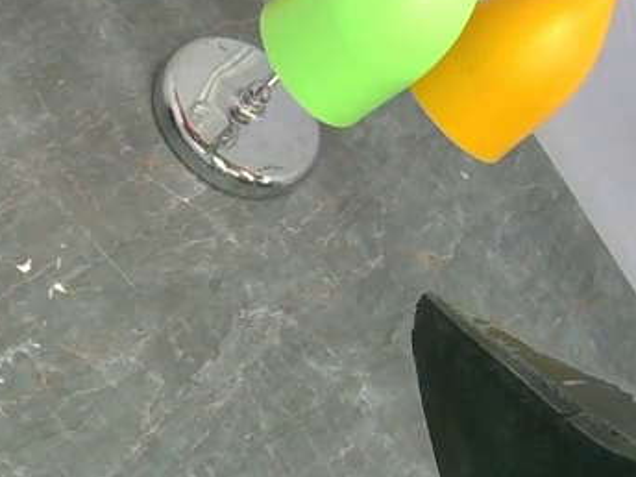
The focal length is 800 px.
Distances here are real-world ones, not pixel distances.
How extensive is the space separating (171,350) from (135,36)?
0.868 feet

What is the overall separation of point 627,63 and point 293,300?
473 millimetres

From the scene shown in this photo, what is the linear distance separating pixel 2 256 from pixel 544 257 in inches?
20.57

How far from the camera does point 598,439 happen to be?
89 mm

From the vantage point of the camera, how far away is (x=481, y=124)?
408 mm

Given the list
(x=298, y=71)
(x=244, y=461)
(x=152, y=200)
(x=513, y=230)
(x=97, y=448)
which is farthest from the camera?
(x=513, y=230)

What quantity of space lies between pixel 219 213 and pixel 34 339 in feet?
0.59

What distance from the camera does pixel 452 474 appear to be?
13.2cm

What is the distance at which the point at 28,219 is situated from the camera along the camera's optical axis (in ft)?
1.63

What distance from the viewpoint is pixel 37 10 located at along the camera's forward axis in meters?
0.58

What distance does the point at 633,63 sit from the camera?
85.1 centimetres

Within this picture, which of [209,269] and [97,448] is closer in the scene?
[97,448]

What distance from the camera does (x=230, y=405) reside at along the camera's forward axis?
52.4 centimetres

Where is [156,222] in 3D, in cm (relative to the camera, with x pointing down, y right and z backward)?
(-1.1, -11.5, -55.4)

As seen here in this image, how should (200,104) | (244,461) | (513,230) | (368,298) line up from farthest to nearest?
(513,230) > (368,298) > (200,104) > (244,461)

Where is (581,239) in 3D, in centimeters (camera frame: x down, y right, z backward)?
(0.0, 25.9, -85.3)

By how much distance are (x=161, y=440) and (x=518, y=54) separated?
0.977 ft

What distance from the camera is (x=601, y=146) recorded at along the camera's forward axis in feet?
2.93

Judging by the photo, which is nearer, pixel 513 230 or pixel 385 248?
pixel 385 248

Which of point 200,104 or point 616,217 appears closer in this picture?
point 200,104

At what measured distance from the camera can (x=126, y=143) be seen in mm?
571

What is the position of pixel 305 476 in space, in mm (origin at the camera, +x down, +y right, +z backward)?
(156, -10, -534)

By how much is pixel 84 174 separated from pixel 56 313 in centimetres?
10.8
